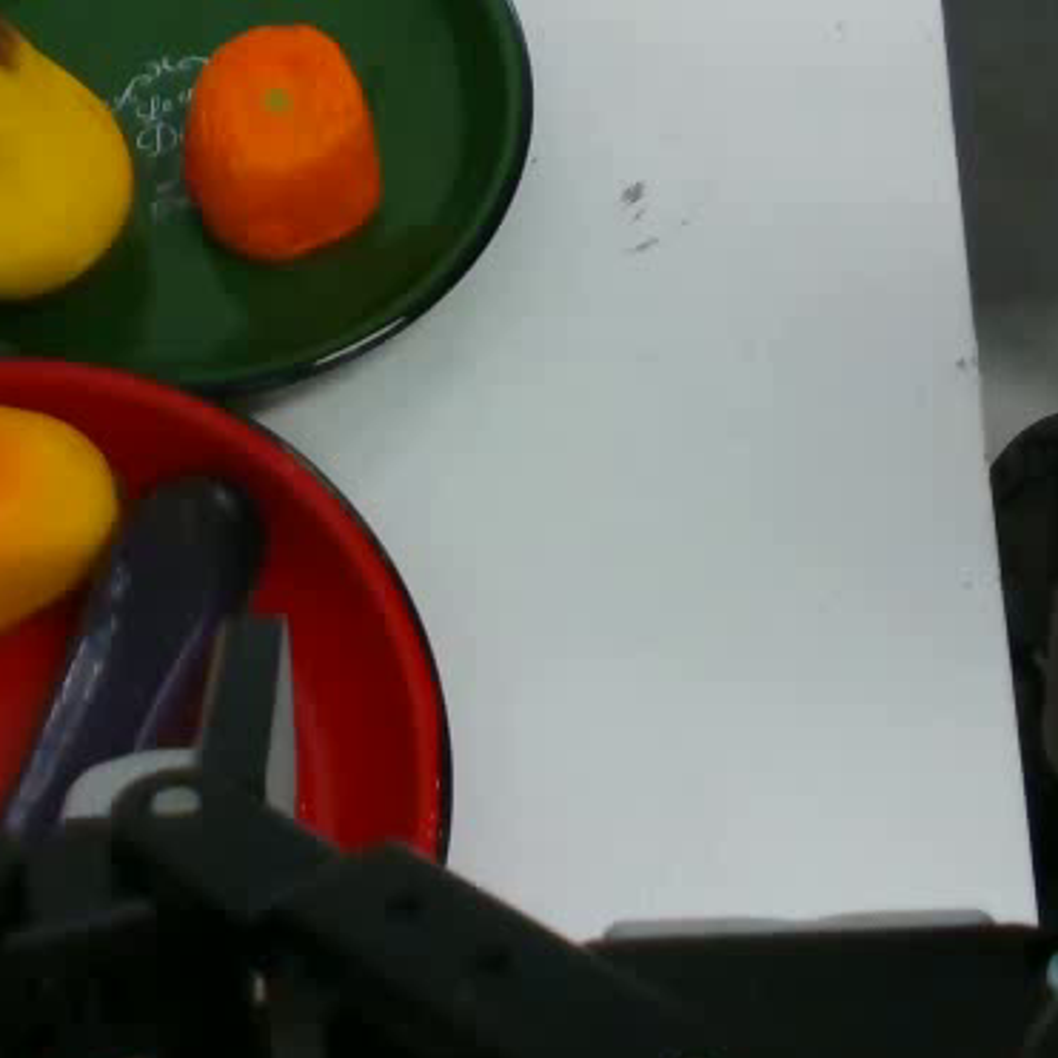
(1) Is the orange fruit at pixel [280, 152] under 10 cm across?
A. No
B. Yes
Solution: B
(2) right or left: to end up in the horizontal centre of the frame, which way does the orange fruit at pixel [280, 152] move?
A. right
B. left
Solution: A
